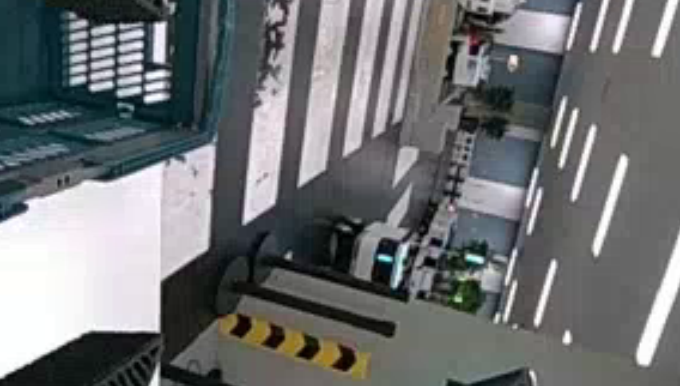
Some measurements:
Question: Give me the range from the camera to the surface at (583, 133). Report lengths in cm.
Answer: 887 cm

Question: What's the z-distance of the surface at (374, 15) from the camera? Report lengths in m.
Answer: 4.18 m

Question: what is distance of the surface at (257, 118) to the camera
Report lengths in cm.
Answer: 259 cm

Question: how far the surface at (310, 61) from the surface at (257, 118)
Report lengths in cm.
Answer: 67 cm

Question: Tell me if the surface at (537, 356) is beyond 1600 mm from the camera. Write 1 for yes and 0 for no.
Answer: 1

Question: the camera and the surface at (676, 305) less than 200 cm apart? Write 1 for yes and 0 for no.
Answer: 0

